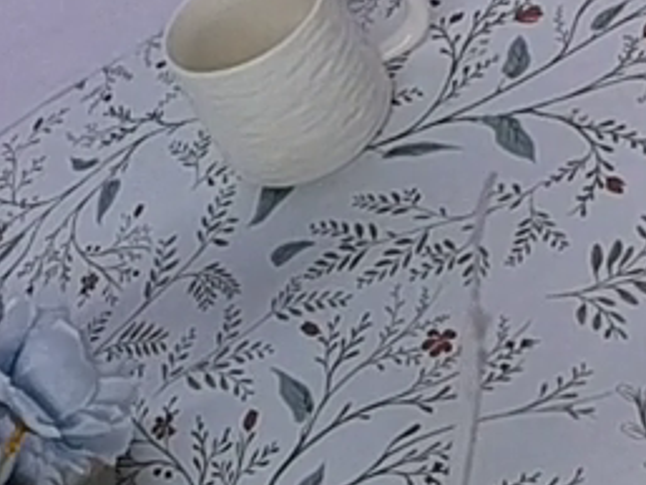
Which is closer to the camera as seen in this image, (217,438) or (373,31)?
(217,438)

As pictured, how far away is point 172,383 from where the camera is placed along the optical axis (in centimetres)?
41.0

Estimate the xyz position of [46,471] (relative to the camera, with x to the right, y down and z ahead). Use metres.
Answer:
(-0.119, 0.095, 0.343)

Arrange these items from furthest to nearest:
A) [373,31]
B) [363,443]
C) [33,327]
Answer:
1. [373,31]
2. [363,443]
3. [33,327]

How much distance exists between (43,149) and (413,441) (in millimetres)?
350

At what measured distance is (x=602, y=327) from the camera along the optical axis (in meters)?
0.336

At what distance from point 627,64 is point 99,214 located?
1.019ft

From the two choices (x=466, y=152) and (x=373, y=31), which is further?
(x=373, y=31)

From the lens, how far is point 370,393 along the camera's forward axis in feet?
1.192

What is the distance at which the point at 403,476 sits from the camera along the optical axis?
33.7 centimetres

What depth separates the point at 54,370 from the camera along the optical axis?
27.1 cm

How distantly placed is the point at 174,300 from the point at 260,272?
0.050 meters

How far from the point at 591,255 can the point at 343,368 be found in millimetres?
120

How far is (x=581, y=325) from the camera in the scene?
0.341 metres

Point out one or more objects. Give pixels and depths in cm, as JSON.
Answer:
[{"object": "ribbon", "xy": [468, 408], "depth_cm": 34.1}]

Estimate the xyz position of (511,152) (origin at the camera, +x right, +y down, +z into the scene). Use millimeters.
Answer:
(91, -44, 405)

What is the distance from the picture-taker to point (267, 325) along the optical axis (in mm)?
406

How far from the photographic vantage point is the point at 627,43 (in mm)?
414
